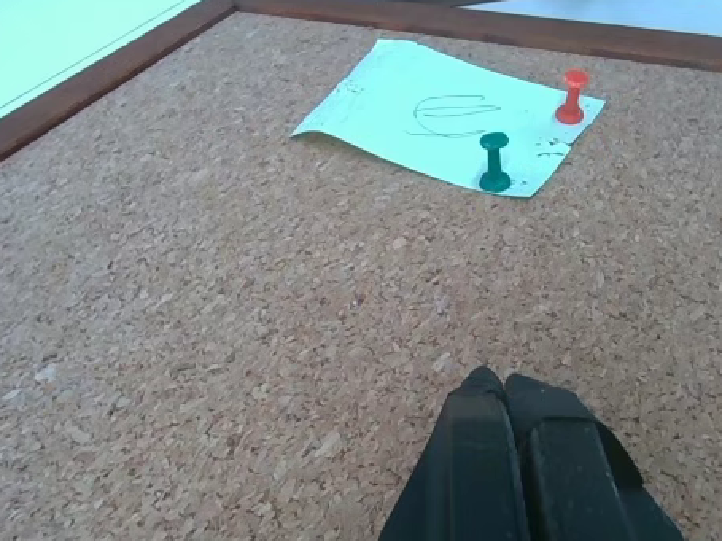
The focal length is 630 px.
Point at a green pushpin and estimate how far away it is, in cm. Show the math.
Location: (495, 166)
Edge pixels: (495, 132), (495, 193)
Size in the image = 193 − 132 = 61 px
True size ≈ 1.4 cm
Depth = focal length × true size / size in the image = 630 × 1.4 / 61 = 14.5 cm
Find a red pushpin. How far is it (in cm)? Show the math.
Location: (573, 97)
Edge pixels: (568, 124), (575, 69)
Size in the image = √((575 − 568)² + (124 − 69)²) = 55 px
True size ≈ 1.4 cm
Depth = focal length × true size / size in the image = 630 × 1.4 / 55 = 16.0 cm
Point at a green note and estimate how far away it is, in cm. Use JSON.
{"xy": [434, 118], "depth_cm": 17.5}
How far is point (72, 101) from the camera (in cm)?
19.8
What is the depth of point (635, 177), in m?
0.150
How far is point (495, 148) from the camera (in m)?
0.144
